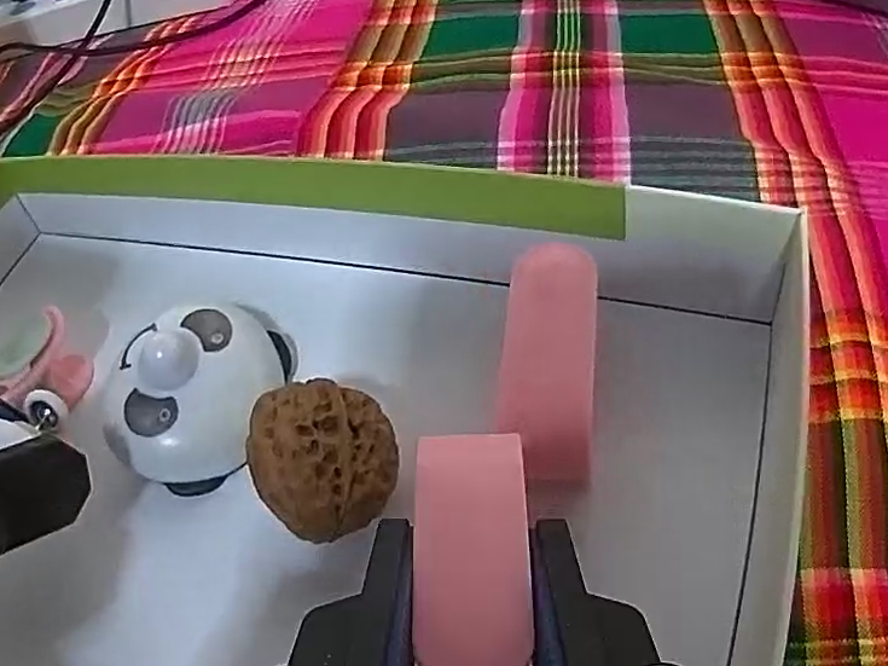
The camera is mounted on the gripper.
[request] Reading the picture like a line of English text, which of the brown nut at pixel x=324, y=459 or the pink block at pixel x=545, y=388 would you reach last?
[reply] The pink block
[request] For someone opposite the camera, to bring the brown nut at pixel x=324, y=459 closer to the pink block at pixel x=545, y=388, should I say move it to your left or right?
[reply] Left
